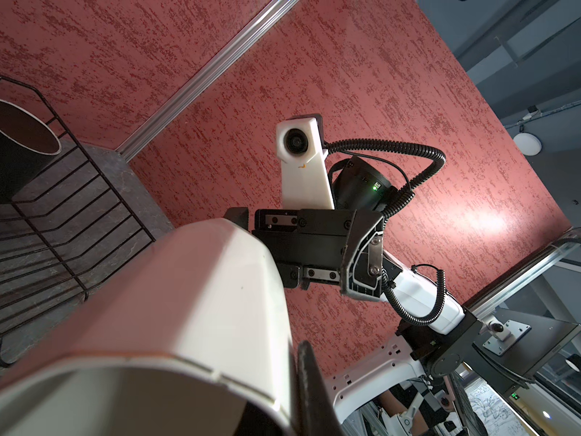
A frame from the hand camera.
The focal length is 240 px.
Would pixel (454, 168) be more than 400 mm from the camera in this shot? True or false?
True

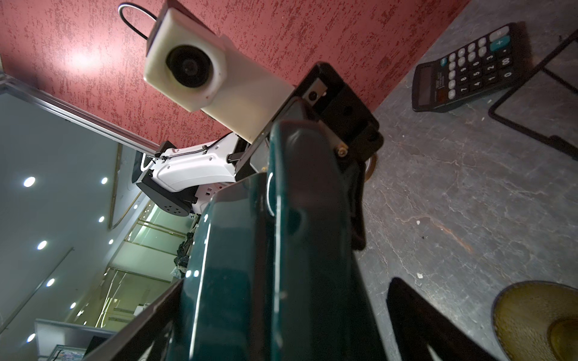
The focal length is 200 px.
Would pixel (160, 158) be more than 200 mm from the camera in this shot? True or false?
True

